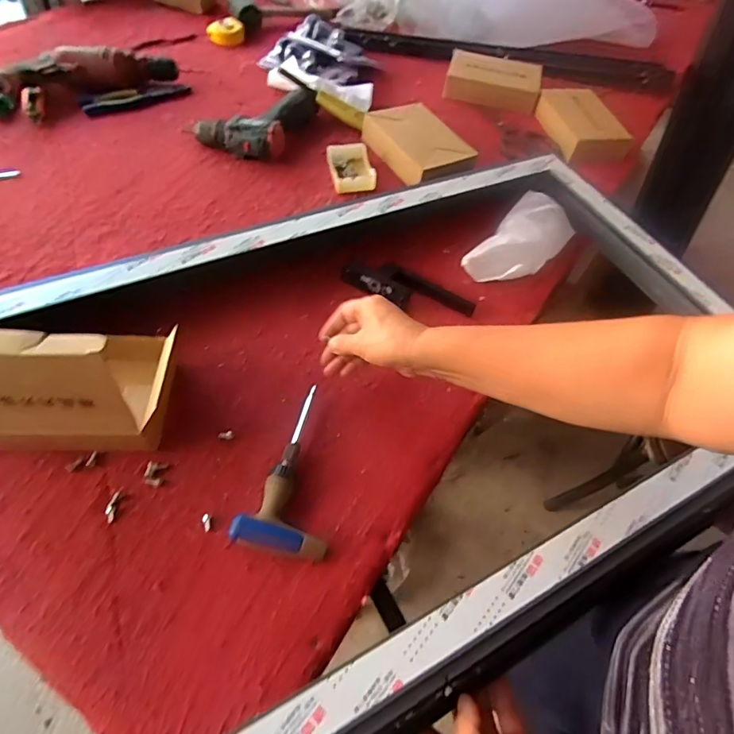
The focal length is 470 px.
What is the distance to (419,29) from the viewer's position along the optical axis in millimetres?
1140

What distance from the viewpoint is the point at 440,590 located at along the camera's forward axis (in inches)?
47.94

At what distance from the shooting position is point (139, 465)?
0.477 metres

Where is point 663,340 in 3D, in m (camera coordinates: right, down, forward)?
(0.218, -0.020, 0.342)

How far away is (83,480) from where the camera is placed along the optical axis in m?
0.467

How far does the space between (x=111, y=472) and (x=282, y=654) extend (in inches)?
9.68

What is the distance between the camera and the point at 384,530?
1.526ft

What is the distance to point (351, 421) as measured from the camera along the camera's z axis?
1.729 ft

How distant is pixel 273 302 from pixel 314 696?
0.426m

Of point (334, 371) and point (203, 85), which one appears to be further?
point (203, 85)

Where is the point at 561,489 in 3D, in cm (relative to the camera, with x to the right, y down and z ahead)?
(56.2, 35.5, 134.7)

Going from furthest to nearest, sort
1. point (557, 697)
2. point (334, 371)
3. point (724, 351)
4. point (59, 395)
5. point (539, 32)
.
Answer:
point (539, 32), point (557, 697), point (334, 371), point (59, 395), point (724, 351)

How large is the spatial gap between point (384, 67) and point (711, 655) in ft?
3.692

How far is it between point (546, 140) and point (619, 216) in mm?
313

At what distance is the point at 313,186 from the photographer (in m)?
0.785

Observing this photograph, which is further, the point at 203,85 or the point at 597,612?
the point at 203,85

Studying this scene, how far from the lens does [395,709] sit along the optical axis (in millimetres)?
346

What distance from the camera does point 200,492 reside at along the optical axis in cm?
47.1

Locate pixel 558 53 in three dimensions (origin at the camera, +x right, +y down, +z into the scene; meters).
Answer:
(0.461, -0.752, 1.117)

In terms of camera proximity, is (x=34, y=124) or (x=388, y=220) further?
(x=34, y=124)

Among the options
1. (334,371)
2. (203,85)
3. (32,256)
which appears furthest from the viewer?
(203,85)

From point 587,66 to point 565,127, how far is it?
14.18 inches

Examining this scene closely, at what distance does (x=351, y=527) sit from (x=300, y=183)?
22.75 inches
